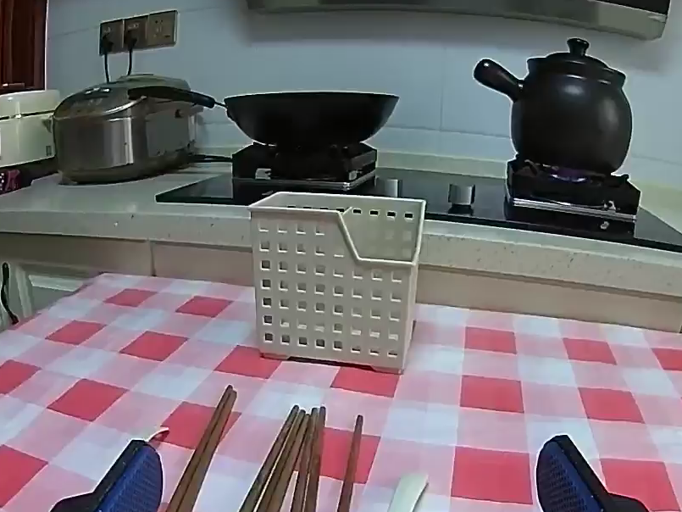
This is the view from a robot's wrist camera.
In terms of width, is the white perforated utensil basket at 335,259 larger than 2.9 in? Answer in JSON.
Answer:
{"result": true}
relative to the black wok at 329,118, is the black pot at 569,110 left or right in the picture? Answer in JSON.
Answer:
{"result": "right"}
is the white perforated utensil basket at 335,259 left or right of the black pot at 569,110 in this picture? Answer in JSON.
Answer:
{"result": "left"}
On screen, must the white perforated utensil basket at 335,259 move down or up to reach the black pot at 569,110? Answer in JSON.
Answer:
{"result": "up"}
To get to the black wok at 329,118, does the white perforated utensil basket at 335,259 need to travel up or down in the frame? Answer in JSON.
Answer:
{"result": "up"}
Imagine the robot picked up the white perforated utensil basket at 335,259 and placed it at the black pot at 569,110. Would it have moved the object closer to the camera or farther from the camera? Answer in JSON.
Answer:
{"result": "farther"}
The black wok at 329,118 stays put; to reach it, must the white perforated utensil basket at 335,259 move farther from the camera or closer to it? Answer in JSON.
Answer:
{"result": "farther"}
